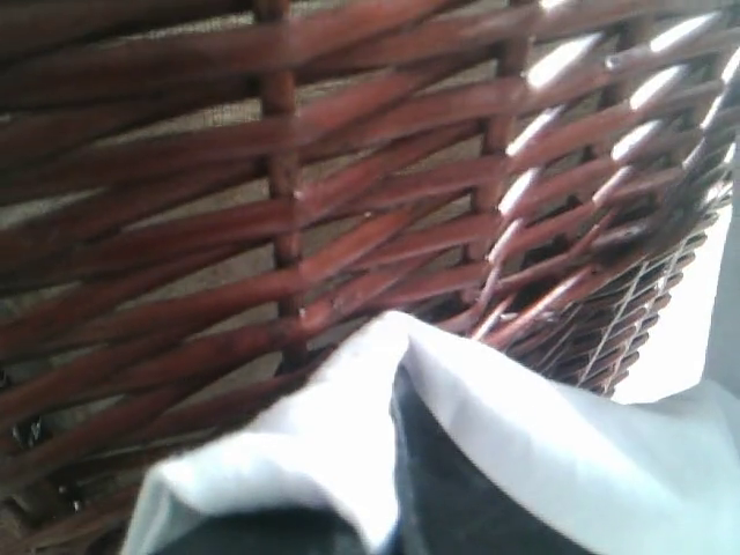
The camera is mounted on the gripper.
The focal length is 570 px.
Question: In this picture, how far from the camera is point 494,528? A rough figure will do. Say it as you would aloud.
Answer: six centimetres

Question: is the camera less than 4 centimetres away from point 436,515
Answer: nope

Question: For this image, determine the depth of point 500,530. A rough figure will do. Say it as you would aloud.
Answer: six centimetres

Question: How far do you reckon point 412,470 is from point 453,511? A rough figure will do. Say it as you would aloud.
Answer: one centimetre

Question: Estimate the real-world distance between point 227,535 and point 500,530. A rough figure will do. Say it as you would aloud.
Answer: three centimetres

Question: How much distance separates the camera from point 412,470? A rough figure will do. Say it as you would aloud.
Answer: eight centimetres

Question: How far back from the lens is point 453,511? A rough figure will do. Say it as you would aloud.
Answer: seven centimetres

